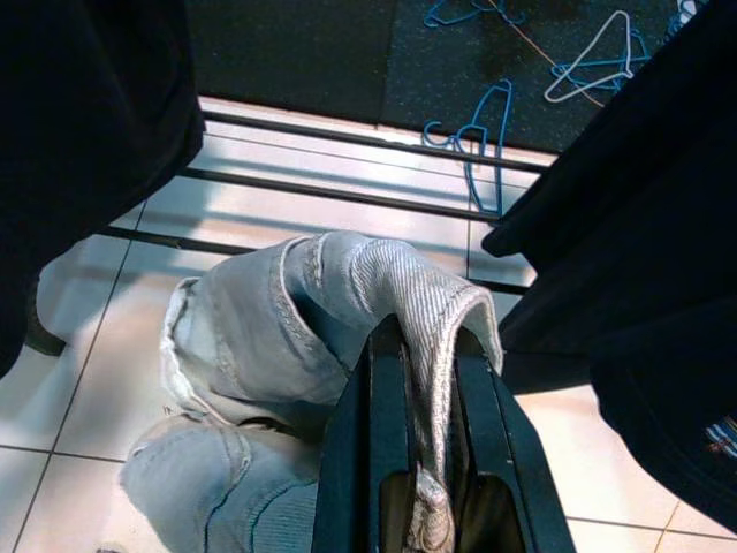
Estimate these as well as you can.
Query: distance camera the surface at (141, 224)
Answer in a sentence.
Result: The distance from the camera to the surface at (141, 224) is 77.0cm.
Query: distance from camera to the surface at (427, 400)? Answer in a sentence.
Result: In this image, the depth of the surface at (427, 400) is roughly 7.7cm.
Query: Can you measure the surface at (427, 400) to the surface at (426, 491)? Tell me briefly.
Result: The surface at (427, 400) and the surface at (426, 491) are 1.4cm apart.
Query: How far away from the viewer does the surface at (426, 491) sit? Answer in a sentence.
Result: The picture puts the surface at (426, 491) at a depth of 7.1cm.
